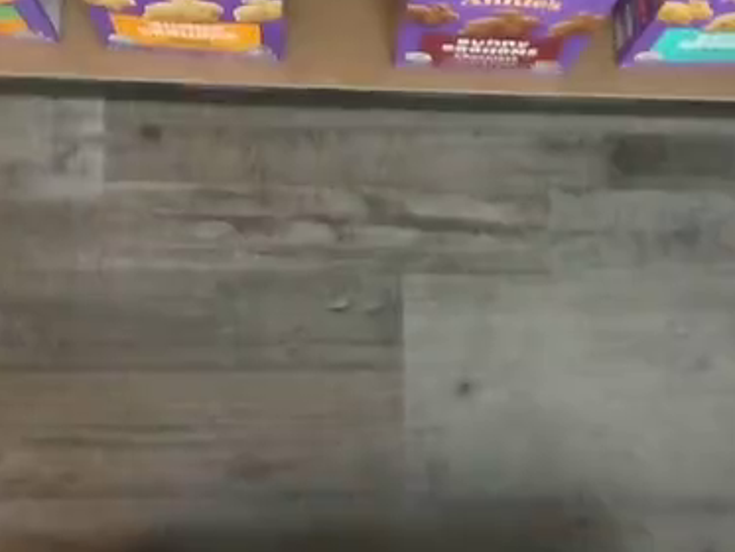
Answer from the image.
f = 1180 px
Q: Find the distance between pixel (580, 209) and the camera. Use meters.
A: Maybe 1.007 m.
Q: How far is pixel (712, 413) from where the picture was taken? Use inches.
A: Pixel (712, 413) sits about 39.0 in away.
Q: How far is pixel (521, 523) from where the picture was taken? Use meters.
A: Approximately 0.966 m.
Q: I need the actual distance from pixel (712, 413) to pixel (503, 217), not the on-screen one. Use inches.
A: Somewhere around 9.4 in.
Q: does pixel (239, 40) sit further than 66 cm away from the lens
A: Yep
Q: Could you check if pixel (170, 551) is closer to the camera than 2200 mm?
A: Yep
